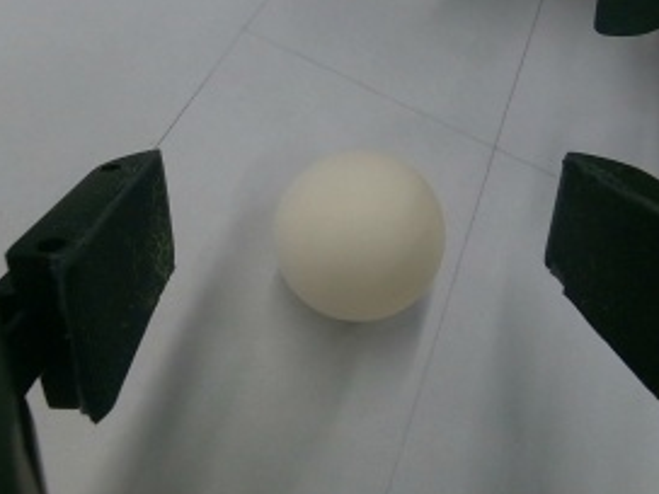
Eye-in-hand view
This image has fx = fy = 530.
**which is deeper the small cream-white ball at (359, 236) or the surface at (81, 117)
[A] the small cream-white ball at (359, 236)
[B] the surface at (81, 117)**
[B] the surface at (81, 117)

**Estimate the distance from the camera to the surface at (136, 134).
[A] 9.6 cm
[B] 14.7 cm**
[B] 14.7 cm

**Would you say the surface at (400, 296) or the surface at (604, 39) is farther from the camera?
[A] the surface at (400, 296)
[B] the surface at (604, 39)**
[B] the surface at (604, 39)

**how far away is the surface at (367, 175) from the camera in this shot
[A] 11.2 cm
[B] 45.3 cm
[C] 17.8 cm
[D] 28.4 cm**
[A] 11.2 cm

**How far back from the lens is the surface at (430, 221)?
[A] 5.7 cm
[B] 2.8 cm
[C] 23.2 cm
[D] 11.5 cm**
[D] 11.5 cm

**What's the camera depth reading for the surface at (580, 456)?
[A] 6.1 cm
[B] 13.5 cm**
[B] 13.5 cm

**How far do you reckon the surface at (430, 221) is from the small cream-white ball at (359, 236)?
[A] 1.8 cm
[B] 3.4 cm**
[A] 1.8 cm

